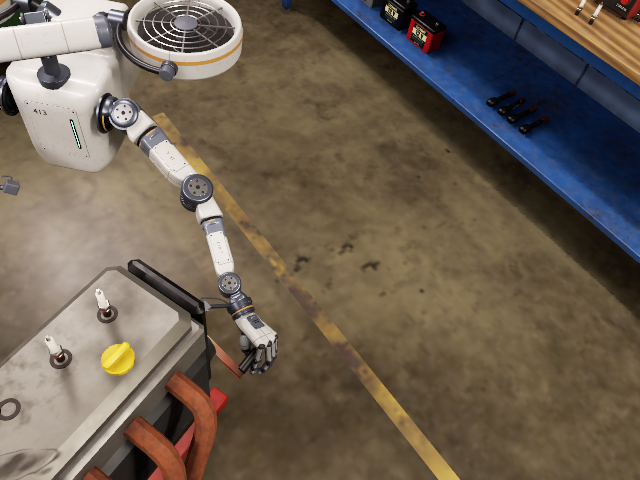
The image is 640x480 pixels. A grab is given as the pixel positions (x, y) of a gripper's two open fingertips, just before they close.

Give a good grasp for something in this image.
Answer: [[86, 310], [119, 292]]

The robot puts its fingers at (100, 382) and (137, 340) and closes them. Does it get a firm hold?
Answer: Yes

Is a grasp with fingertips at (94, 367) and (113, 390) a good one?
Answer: No

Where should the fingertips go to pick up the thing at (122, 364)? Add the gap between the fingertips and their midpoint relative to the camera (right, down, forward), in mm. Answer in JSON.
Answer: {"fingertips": [[111, 353], [135, 372]], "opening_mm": 54, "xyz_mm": [-317, 198, 893]}

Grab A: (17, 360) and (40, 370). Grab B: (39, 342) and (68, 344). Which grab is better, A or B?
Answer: B

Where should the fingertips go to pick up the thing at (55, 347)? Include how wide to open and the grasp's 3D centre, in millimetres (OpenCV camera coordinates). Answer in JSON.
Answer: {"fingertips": [[42, 353], [63, 340]], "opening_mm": 33, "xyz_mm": [-408, 163, 848]}

